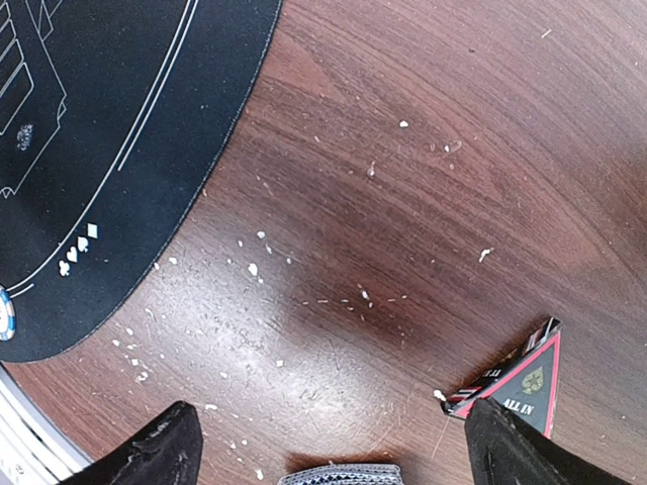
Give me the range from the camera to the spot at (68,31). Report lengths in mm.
From the lens, the spot at (68,31) is about 149 millimetres away.
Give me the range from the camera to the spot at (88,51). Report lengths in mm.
From the lens, the spot at (88,51) is about 148 millimetres away.
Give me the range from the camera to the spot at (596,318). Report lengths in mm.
From the lens, the spot at (596,318) is about 137 millimetres away.
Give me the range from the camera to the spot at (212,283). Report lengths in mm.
From the lens, the spot at (212,283) is about 149 millimetres away.
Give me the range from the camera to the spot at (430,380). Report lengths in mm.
From the lens, the spot at (430,380) is about 144 millimetres away.
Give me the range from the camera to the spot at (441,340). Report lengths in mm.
From the lens, the spot at (441,340) is about 143 millimetres away.
